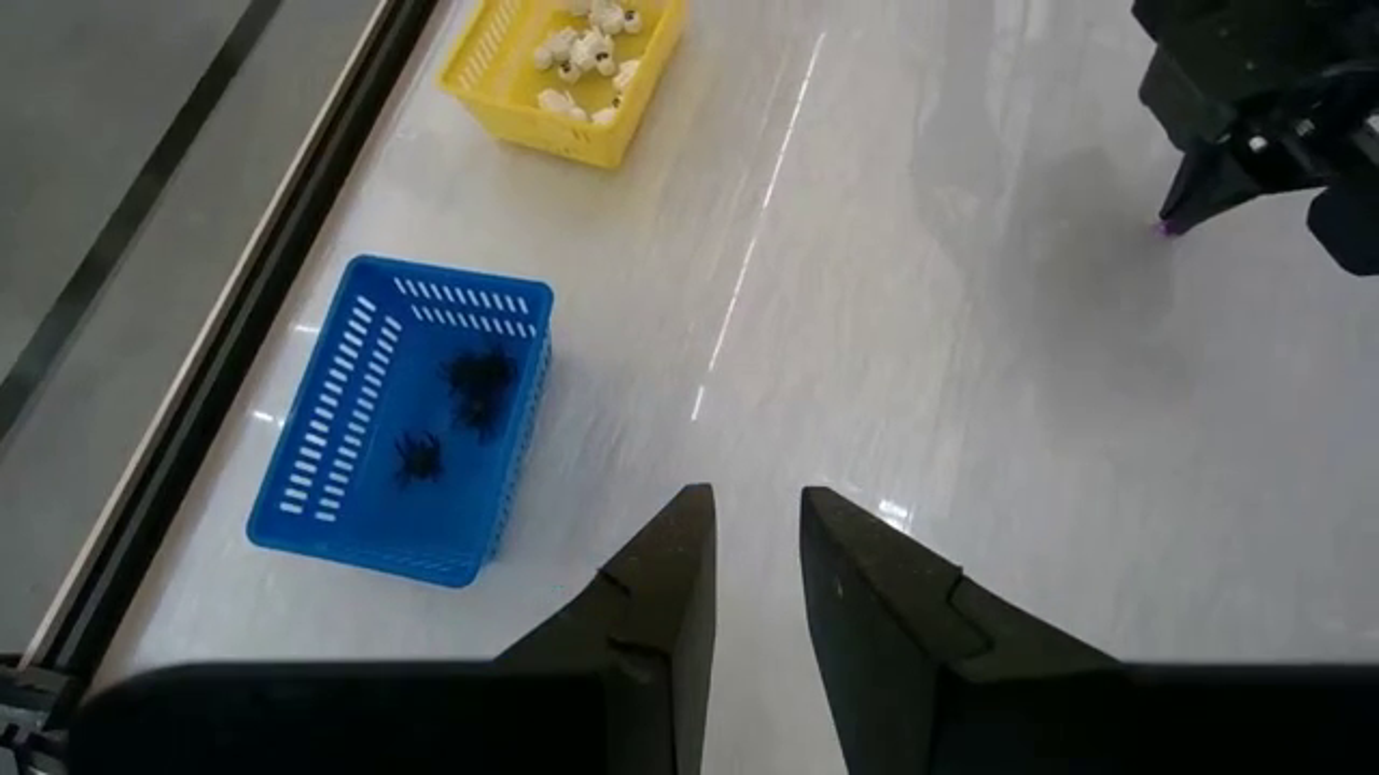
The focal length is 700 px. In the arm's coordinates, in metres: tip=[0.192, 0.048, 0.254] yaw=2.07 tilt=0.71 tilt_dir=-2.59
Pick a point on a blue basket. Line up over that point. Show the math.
Blue basket: at (399, 451)
Where the gripper would land: (743, 611)
Offset right in the image: about -0.187 m
Offset up in the image: about 0.085 m
Image right, in the arm's axes = (cos(yaw), sin(yaw)) = (cos(2.07), sin(2.07)) = (-0.479, 0.878)
Image up, in the arm's axes = (-sin(yaw), cos(yaw)) = (-0.878, -0.479)
Move = offset right * image right + offset up * image up = -0.187 * (-0.479, 0.878) + 0.085 * (-0.878, -0.479) = (0.015, -0.205) m
Goal = tip + move = (0.192, 0.048) + (0.015, -0.205) = (0.207, -0.157) m
Distance to move = sqrt(0.015^2 + (-0.205)^2) = 0.206 m
Already lined up (within 0.02 m)? 0.206 >= 0.02, so no
